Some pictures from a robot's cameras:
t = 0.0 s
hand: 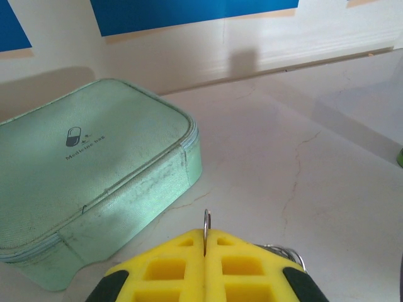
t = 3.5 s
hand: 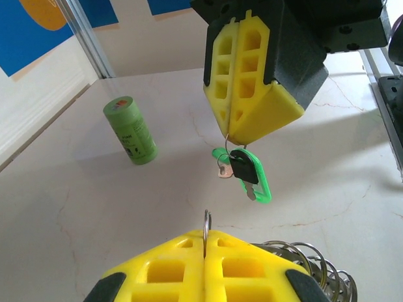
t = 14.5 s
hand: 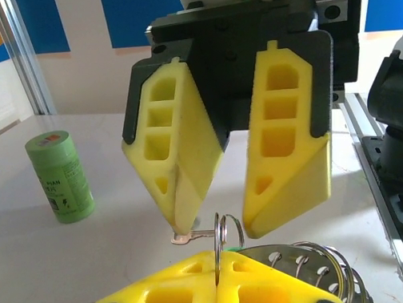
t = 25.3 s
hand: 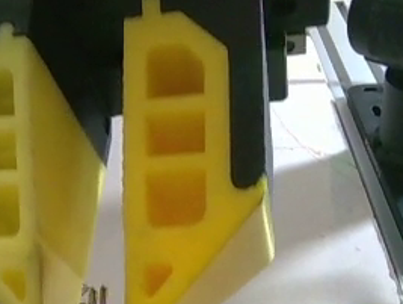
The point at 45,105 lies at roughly 12.2 centimetres from the camera.
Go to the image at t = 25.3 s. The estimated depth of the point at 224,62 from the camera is 10.9 centimetres.
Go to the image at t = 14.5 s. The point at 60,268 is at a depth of 33.7 centimetres.
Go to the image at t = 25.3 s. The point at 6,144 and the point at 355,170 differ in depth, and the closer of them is the point at 6,144.
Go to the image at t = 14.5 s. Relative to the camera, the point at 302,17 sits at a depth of 11.2 centimetres.
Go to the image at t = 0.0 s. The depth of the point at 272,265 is 6.6 centimetres.
